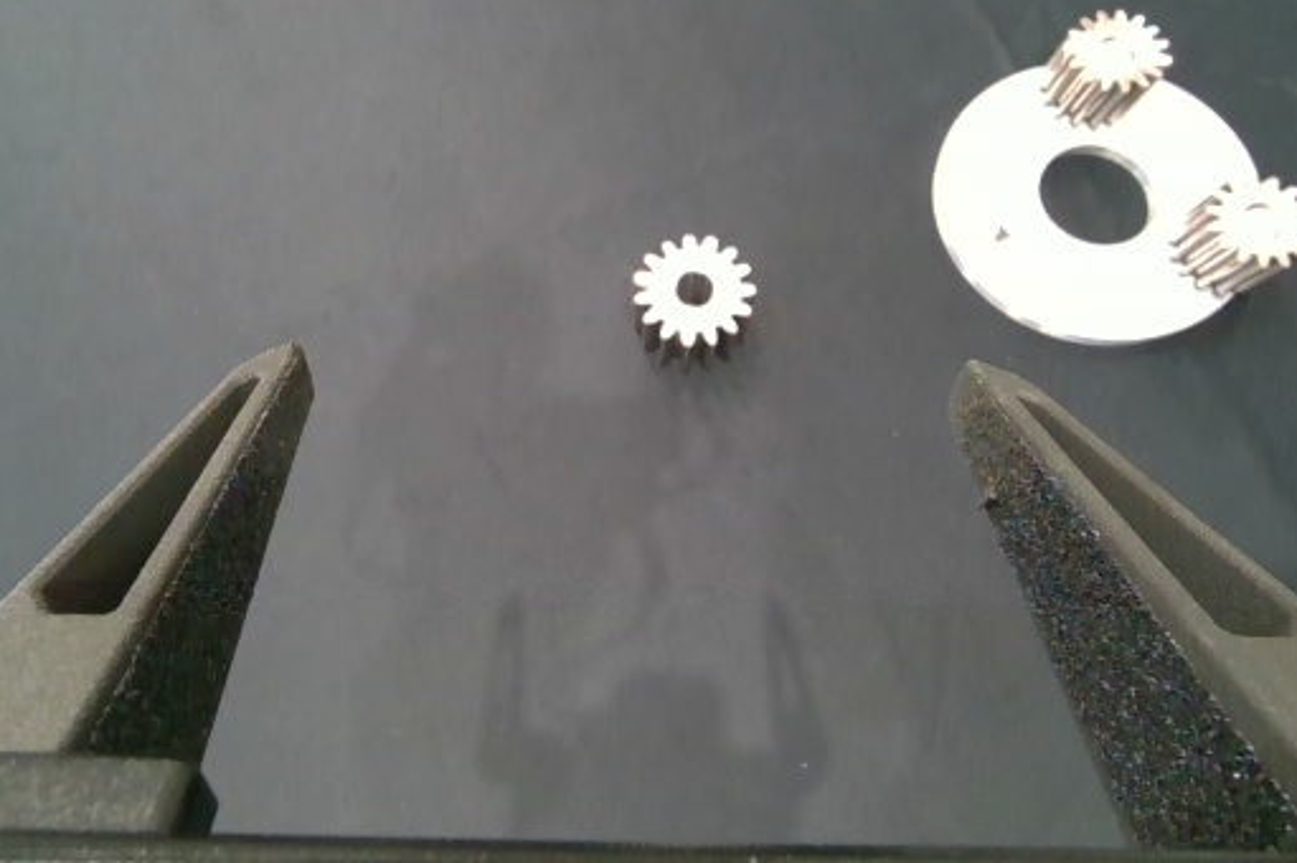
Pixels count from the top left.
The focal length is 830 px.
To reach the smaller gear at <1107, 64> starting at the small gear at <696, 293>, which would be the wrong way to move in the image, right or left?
left
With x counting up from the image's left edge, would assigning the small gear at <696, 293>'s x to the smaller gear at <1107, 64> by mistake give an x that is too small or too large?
too small
